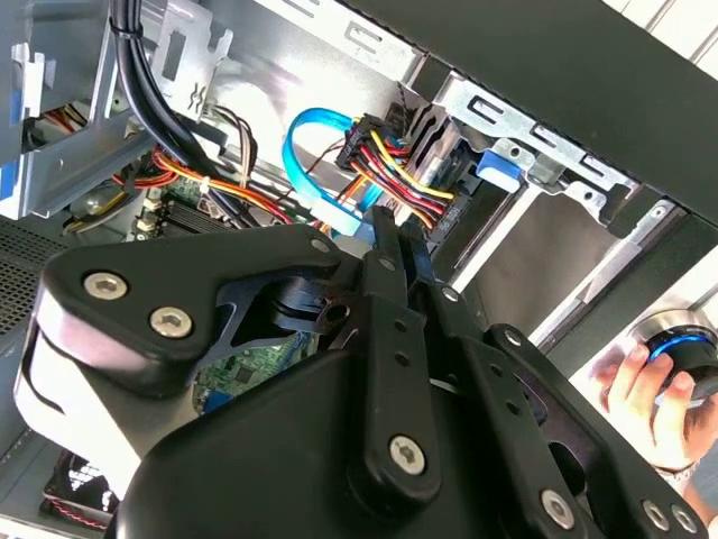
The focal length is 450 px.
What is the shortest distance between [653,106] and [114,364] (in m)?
0.166

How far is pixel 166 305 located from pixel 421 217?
129mm

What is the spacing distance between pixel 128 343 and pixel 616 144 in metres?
0.156

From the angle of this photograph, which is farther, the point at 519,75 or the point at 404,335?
the point at 519,75

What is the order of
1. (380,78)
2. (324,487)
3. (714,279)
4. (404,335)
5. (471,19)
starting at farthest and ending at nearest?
(714,279) > (380,78) > (471,19) > (404,335) > (324,487)

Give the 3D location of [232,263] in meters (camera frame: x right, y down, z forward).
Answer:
(-0.026, -0.001, 0.092)

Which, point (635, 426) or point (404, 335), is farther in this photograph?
point (635, 426)

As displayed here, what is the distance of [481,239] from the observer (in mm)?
195

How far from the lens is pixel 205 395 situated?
1.489 feet

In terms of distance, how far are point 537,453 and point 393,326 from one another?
3.5 centimetres

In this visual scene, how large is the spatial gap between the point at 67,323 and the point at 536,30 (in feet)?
0.468

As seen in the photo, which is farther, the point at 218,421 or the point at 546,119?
the point at 546,119

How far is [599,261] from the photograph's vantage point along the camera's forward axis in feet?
0.616

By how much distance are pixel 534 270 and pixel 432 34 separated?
17.0 centimetres

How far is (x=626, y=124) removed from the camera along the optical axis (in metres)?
0.145

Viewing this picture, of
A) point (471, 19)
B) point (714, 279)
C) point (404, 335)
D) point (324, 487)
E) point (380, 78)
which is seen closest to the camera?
point (324, 487)

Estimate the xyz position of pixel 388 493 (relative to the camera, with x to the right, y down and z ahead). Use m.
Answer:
(0.004, 0.030, 0.059)

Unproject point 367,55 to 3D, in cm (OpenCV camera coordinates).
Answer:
(0.3, -6.8, 14.3)

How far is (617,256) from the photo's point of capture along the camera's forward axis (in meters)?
0.176

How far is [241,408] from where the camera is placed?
0.069m

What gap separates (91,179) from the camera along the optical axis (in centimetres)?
23.3

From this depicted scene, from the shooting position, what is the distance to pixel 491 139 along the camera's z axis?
16.7 cm

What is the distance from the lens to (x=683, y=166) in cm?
15.1
